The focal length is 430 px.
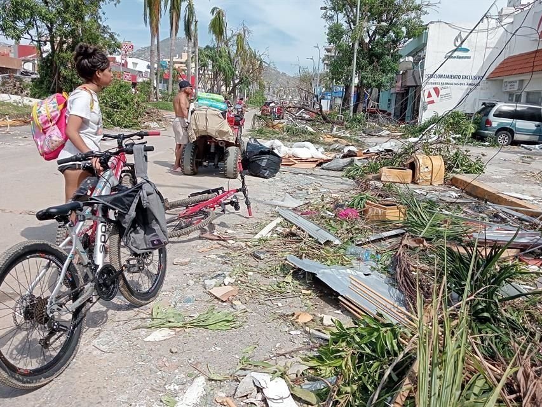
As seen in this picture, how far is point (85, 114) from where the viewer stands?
3.52 m

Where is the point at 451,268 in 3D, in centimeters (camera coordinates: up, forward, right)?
(-51, 339, 143)

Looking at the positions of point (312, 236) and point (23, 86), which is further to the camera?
point (23, 86)

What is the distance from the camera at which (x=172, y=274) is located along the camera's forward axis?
13.3ft

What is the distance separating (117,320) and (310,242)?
2.15 m

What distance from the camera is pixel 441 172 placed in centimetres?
889

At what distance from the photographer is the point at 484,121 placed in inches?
716

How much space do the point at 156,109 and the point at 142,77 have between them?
5581 cm

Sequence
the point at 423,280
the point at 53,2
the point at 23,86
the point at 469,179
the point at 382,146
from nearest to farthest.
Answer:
the point at 423,280 → the point at 469,179 → the point at 382,146 → the point at 53,2 → the point at 23,86

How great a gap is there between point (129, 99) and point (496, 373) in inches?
679

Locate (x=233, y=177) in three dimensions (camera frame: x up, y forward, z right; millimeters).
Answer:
(494, 8313, -718)

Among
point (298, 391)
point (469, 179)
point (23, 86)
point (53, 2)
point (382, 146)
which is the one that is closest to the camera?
point (298, 391)

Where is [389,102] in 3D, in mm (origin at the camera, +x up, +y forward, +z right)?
(9693, 41406, 11378)

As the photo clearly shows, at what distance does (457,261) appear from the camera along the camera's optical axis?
340 cm

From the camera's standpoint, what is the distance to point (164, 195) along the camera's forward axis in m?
6.86

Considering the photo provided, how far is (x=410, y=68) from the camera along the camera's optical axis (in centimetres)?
3060

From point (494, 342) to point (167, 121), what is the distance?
20280mm

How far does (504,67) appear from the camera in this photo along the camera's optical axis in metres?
23.4

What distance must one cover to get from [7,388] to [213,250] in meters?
2.44

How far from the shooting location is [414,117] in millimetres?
29093

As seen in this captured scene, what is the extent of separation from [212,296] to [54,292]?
4.77ft
